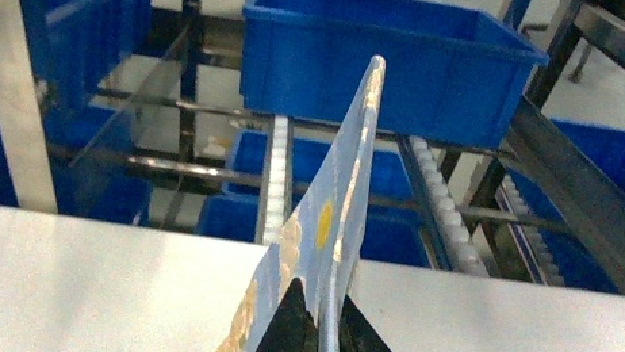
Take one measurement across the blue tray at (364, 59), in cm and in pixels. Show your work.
Real size ≈ 44.0 cm
Edges: (245, 40), (523, 85)
Size in the image = sqrt((523 - 245)^2 + (85 - 40)^2) = 282 px
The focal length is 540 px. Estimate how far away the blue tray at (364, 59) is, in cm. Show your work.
Distance = focal length * real size / size in the image = 540 * 44.0 / 282 = 84.3 cm
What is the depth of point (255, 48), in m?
0.84
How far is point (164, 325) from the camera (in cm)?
42.8
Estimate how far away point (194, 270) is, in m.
0.47
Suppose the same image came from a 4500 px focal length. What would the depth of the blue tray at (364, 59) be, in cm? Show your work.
Distance = focal length * real size / size in the image = 4500 * 44.0 / 282 = 702.1 cm
